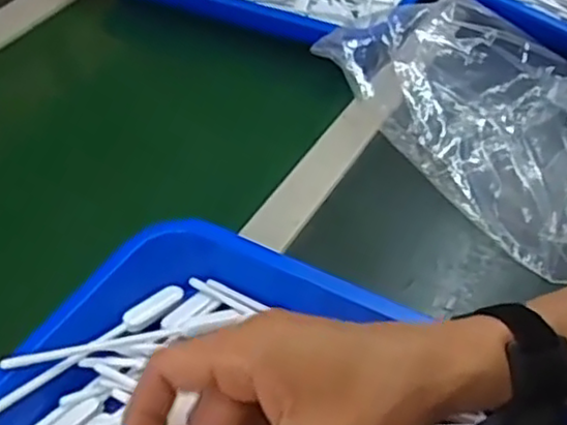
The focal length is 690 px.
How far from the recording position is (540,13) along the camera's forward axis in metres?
0.64

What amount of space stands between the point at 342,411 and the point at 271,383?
1.26 inches

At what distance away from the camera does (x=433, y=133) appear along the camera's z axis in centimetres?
55.0

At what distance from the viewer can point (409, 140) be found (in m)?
0.58

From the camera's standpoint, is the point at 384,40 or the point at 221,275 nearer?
the point at 221,275

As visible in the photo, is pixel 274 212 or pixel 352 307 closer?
pixel 352 307

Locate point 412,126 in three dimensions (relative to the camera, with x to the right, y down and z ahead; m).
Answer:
(0.107, -0.072, 0.568)

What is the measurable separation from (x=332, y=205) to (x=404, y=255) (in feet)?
0.23

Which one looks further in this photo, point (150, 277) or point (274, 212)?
point (274, 212)

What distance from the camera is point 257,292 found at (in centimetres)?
48.6

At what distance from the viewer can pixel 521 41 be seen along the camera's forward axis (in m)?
0.62

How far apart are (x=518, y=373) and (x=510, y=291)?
0.585 feet

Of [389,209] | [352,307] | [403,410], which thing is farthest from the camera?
[389,209]

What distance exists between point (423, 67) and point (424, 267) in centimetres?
18.1

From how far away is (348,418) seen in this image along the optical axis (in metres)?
0.29

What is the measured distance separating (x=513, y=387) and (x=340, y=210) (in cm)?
24.8

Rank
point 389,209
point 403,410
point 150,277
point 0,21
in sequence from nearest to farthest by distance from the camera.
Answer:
1. point 403,410
2. point 150,277
3. point 389,209
4. point 0,21

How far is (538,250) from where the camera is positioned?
0.49 m

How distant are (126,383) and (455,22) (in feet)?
1.37

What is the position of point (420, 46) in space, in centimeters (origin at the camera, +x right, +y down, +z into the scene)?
(12.4, -15.0, 61.4)

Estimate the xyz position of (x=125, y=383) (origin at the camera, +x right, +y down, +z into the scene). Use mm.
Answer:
(-93, 105, 454)

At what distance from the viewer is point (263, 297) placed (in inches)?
19.07

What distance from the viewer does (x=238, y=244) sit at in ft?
1.60
